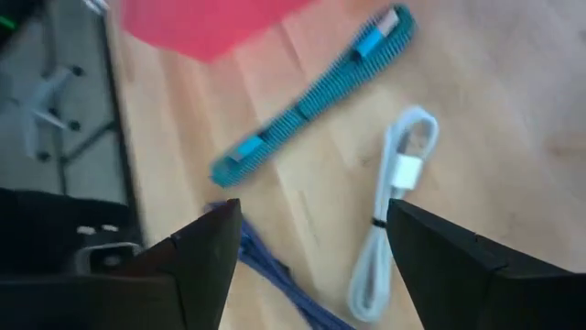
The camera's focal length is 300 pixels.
Of point (82,171) and point (303,16), the one farther from the camera is point (82,171).
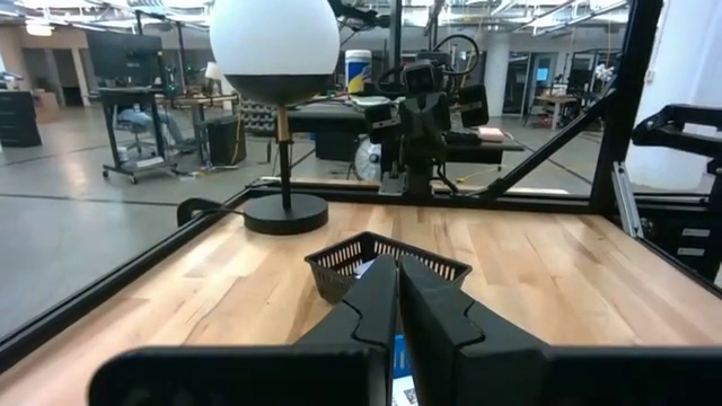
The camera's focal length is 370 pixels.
Of point (618,301) and point (384,158), the one farther from the camera is point (384,158).
